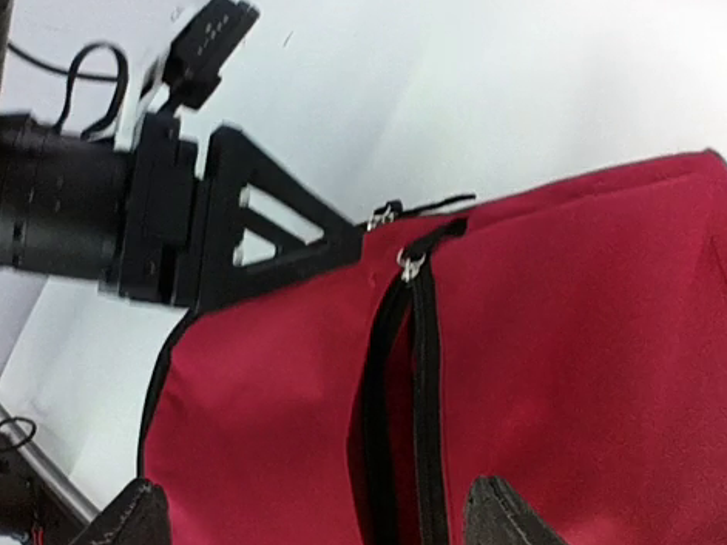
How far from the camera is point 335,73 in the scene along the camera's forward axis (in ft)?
1.647

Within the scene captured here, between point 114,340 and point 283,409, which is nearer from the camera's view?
point 283,409

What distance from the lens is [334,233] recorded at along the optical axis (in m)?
0.223

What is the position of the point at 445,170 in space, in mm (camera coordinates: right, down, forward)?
(67, -82, 421)

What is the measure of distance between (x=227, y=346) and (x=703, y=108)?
404 millimetres

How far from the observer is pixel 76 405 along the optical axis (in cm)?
46.1

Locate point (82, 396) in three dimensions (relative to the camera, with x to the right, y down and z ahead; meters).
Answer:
(-0.272, 0.125, 0.462)

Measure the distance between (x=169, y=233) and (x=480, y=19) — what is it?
0.418 metres

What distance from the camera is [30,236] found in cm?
16.3

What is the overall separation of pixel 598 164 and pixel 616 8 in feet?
0.592

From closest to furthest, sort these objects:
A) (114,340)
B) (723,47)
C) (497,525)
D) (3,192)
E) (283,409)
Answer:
1. (497,525)
2. (3,192)
3. (283,409)
4. (723,47)
5. (114,340)

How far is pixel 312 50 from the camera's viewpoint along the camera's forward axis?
0.526 meters

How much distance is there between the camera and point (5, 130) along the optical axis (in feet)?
0.510

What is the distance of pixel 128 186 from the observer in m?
0.174

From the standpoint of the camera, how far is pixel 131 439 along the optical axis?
426 millimetres

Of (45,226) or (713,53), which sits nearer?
(45,226)

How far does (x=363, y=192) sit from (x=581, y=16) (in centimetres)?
26.9

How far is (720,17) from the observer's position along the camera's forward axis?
1.255 feet

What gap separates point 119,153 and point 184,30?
0.211 ft

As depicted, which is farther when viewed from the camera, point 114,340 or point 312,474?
point 114,340

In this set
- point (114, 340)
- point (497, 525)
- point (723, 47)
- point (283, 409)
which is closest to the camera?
point (497, 525)

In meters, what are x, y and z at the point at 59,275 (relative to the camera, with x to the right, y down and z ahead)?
(-0.115, 0.003, 0.180)

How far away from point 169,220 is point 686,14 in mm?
487
